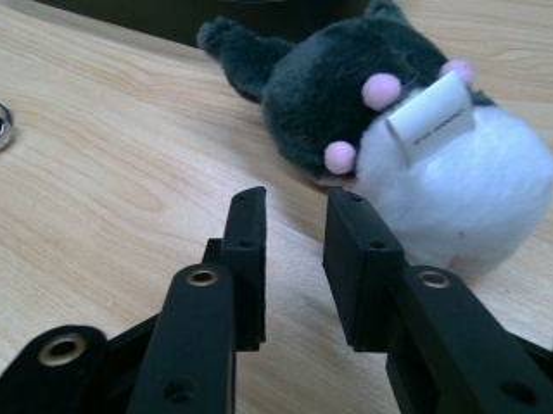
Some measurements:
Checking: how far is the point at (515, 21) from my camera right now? I'd say 20.4 cm.
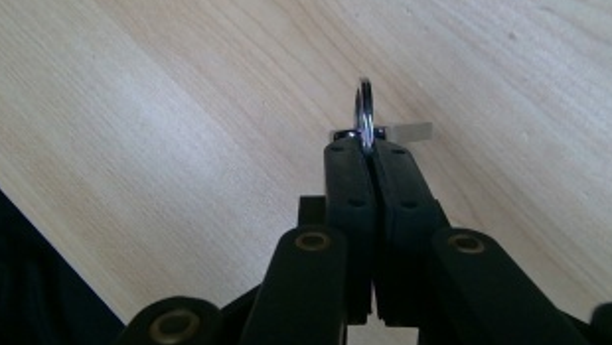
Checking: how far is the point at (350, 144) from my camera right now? I'd say 11.1 cm.
